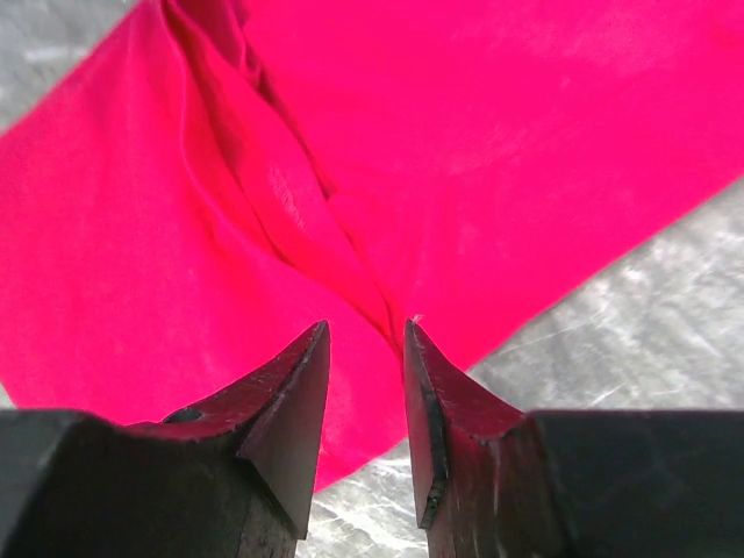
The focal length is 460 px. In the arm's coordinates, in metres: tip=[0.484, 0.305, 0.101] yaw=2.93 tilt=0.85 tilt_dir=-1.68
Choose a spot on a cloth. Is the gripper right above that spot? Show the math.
Cloth: pixel (251, 171)
Going straight down, the gripper lands at: (389, 310)
Gap right in the picture ≈ -0.068 m
Gap up in the picture ≈ 0.068 m
Picture right, in the arm's axes = (cos(yaw), sin(yaw)) = (cos(2.93), sin(2.93)) = (-0.978, 0.210)
Picture up, in the arm's axes = (-sin(yaw), cos(yaw)) = (-0.210, -0.978)
Move = gap right · picture right + gap up · picture up = -0.068 · (-0.978, 0.210) + 0.068 · (-0.210, -0.978) = (0.052, -0.081) m
Goal = tip + move = (0.484, 0.305) + (0.052, -0.081) = (0.536, 0.224) m
Distance to move = √(0.052² + (-0.081)²) = 0.096 m
Lined up (within 0.02 m)? 0.096 ≥ 0.02, so no
